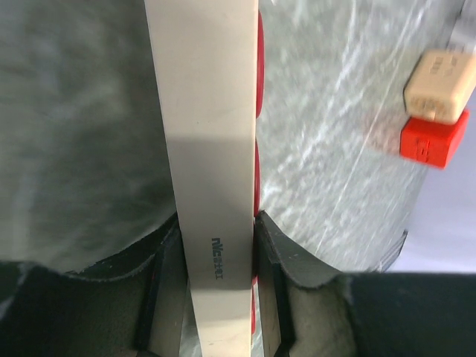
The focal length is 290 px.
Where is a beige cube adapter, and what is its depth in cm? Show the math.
Pixel: (440, 87)
Opposite edges: (434, 121), (446, 50)
Size in the image = √((446 − 434)² + (121 − 50)²) = 72 px
Actual size ≈ 7.8 cm
Distance = focal length × actual size / size in the image = 290 × 7.8 / 72 = 31.4 cm
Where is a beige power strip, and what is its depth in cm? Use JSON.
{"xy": [204, 40], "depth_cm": 7.6}
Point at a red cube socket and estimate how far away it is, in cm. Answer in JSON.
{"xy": [430, 143], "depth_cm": 37.4}
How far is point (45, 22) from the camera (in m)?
0.091
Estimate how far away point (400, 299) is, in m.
0.031
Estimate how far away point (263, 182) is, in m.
0.207
